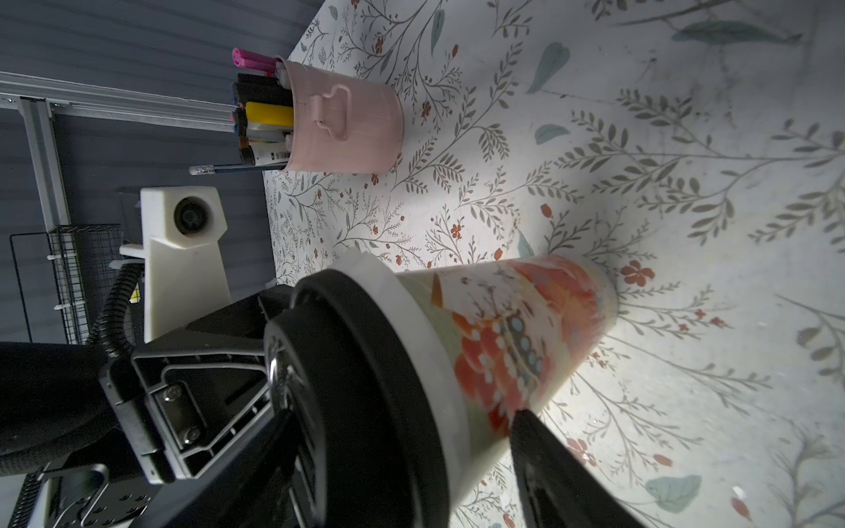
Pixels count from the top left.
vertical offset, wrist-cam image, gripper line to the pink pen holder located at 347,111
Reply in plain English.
Seen from the wrist camera, the pink pen holder located at 347,111 sits off the gripper axis vertically, at 80 millimetres up.
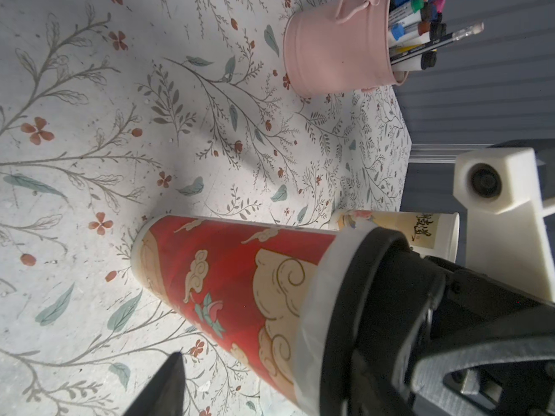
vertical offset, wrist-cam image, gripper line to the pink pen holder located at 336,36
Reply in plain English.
Seen from the wrist camera, the pink pen holder sits off the gripper axis vertically, at 100 millimetres up.
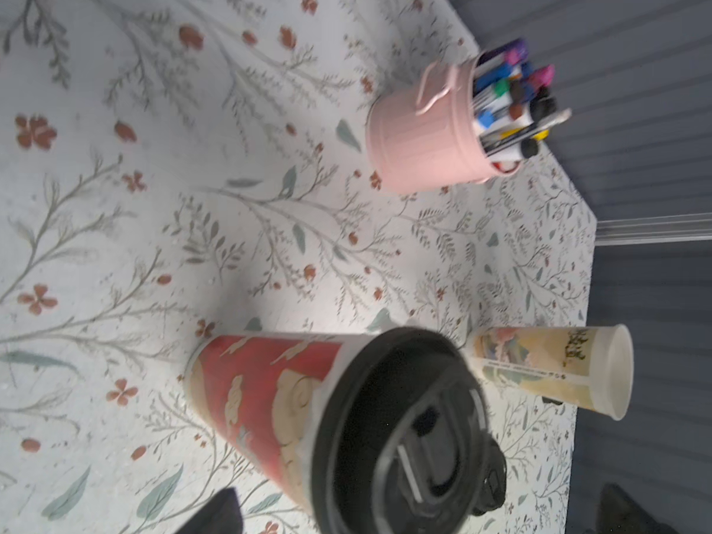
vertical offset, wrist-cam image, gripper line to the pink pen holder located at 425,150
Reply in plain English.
Seen from the wrist camera, the pink pen holder sits off the gripper axis vertically, at 30 millimetres up.
